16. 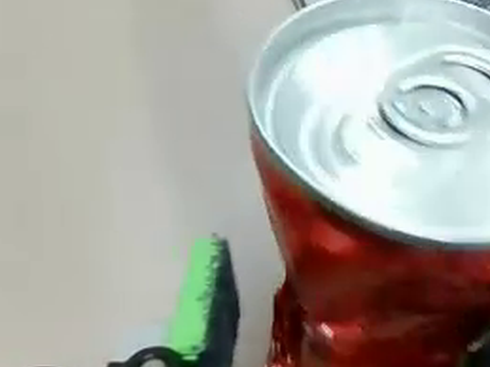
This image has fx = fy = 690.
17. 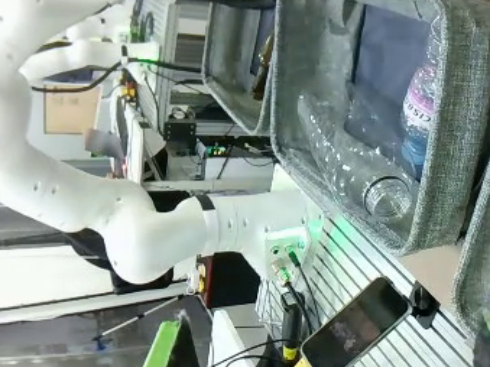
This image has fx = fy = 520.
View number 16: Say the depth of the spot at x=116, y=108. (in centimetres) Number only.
22.1

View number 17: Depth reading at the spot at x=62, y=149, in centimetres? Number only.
502.0

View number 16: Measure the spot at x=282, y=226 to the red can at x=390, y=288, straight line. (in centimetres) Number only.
1.9

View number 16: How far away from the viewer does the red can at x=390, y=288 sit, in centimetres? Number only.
9.9

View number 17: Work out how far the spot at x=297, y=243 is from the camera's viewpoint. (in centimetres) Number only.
102.5

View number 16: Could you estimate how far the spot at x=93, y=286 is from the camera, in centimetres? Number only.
19.6

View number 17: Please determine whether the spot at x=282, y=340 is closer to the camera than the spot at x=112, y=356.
yes

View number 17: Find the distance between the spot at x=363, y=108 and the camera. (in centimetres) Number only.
60.3

